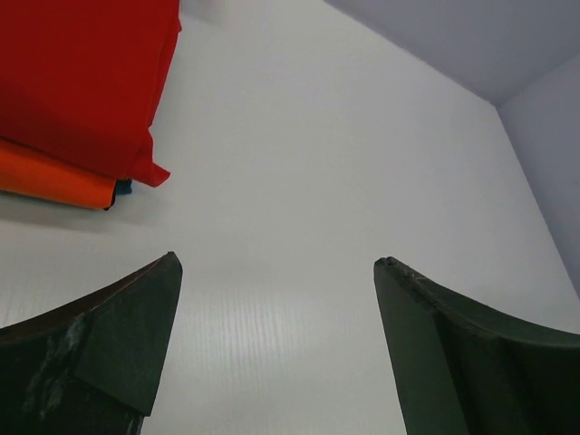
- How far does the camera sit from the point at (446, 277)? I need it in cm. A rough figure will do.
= 45
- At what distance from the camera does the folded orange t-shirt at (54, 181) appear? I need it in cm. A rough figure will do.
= 20
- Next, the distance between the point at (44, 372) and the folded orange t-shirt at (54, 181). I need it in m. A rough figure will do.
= 0.17
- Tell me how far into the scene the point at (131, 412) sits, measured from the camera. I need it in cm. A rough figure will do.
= 10
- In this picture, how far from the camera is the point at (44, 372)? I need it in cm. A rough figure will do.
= 6
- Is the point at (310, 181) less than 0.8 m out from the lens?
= Yep.
